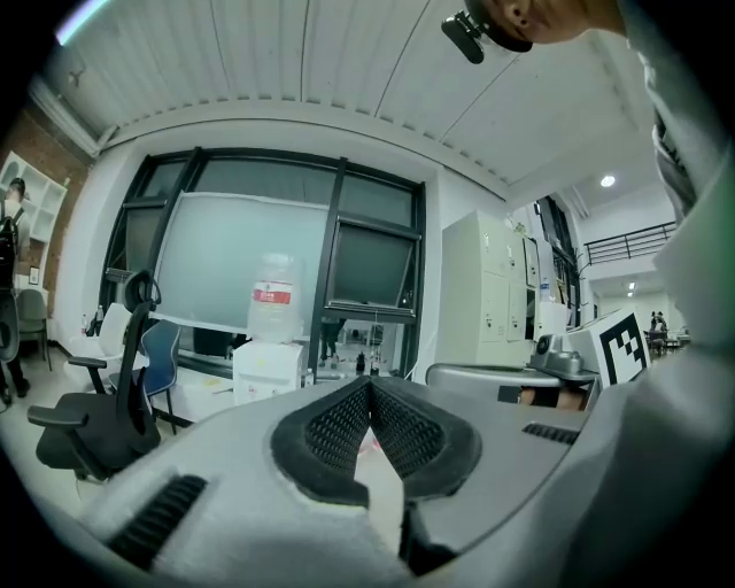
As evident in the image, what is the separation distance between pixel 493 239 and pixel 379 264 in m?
1.001

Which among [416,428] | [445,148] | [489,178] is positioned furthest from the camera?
[489,178]

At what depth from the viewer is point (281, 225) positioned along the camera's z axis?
4.643 ft

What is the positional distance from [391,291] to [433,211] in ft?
2.936

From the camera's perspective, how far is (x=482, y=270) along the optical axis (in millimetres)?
962

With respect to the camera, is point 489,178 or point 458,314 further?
point 489,178

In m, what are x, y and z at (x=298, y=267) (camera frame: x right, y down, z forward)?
(-0.342, -0.120, 0.827)

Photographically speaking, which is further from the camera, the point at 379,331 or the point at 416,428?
the point at 379,331

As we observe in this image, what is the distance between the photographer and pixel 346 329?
1660 mm

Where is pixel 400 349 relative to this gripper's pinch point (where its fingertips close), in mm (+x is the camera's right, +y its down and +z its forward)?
(344, 564, 1642)

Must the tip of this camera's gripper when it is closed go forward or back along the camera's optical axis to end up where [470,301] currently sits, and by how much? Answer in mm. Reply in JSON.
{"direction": "forward", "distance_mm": 912}

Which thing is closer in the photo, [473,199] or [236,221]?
[236,221]

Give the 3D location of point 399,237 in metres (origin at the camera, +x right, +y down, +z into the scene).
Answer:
(0.318, -0.531, 1.645)

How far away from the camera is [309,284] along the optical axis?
4.668ft

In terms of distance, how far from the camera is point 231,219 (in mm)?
1296

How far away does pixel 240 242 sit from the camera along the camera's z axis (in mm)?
1313

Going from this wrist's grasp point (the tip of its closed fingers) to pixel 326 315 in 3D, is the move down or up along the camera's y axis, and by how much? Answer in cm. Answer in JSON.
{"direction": "down", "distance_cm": 14.2}

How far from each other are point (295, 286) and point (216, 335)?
1.435m

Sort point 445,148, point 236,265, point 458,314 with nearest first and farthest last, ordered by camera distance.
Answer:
point 458,314 < point 236,265 < point 445,148

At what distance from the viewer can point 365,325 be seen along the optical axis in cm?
172.8

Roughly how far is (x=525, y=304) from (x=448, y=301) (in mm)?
625

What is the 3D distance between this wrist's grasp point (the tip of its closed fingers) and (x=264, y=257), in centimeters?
83.5

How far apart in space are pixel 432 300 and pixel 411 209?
3.581 ft

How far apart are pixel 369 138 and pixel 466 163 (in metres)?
1.140

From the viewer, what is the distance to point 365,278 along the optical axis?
1644 mm

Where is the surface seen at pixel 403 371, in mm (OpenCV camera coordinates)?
(369, 805, 1623)

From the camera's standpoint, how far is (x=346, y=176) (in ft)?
5.425
